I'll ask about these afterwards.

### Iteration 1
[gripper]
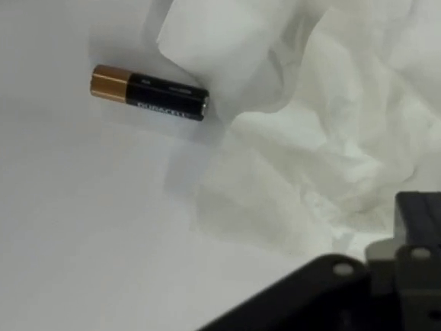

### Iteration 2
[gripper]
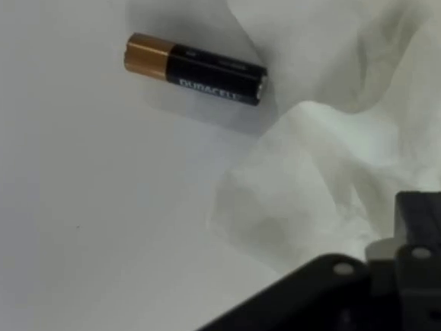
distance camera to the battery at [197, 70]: 19 centimetres
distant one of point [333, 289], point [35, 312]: point [35, 312]
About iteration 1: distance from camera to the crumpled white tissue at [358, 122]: 22 centimetres
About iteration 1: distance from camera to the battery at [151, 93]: 24 centimetres
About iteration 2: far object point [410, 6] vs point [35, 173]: point [35, 173]
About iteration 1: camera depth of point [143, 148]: 26 centimetres
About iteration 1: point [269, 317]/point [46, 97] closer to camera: point [269, 317]
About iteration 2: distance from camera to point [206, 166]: 21 centimetres
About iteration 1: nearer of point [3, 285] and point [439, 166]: point [439, 166]
